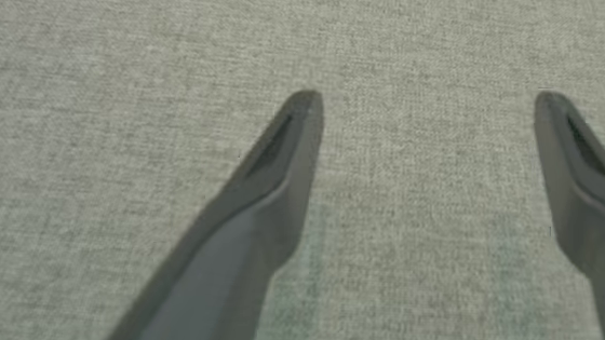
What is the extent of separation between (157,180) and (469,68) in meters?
0.093

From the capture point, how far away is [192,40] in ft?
0.523

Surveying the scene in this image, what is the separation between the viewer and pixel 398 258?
12.9 cm

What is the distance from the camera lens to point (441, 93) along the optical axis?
0.494ft

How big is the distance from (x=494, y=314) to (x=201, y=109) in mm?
90

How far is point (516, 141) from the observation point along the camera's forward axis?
143 mm

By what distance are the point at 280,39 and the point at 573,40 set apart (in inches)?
3.84

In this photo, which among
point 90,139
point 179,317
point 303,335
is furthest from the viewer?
point 90,139

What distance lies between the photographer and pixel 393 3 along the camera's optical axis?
6.63 inches

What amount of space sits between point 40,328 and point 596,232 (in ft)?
0.362

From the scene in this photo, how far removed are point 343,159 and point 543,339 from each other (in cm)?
6.5

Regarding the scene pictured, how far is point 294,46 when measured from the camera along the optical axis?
0.519 feet

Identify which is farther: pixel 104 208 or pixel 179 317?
pixel 104 208

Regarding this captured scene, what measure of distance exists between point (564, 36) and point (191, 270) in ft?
0.477

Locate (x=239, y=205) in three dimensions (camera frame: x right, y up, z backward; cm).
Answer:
(-0.9, -0.5, -8.3)

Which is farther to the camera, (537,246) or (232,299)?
(537,246)

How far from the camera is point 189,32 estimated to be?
0.161 metres

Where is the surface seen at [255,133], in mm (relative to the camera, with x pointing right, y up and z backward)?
(-11, 10, -145)

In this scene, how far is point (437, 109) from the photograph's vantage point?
148 mm

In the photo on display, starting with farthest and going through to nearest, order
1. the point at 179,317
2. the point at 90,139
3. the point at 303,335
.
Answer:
1. the point at 90,139
2. the point at 303,335
3. the point at 179,317

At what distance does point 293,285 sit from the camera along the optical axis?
12.7cm

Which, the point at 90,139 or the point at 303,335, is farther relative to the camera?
the point at 90,139

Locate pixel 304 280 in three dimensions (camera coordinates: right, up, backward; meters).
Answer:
(0.001, -0.024, -0.128)
